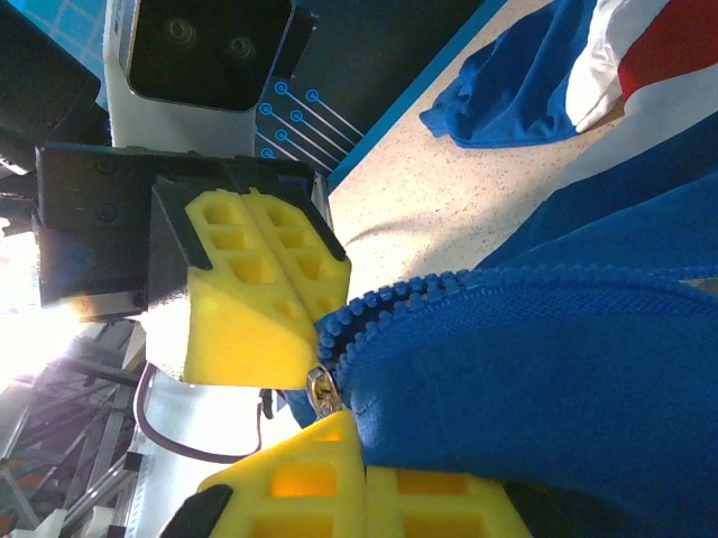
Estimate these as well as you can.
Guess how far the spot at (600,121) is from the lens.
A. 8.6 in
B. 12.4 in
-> B.
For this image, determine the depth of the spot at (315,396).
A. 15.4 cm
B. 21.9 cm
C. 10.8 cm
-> C.
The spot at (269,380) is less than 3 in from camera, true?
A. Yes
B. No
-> B.
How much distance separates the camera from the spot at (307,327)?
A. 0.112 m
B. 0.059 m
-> A.
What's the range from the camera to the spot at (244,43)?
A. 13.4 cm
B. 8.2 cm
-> A.
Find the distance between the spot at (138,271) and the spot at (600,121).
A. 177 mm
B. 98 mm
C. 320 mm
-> C.
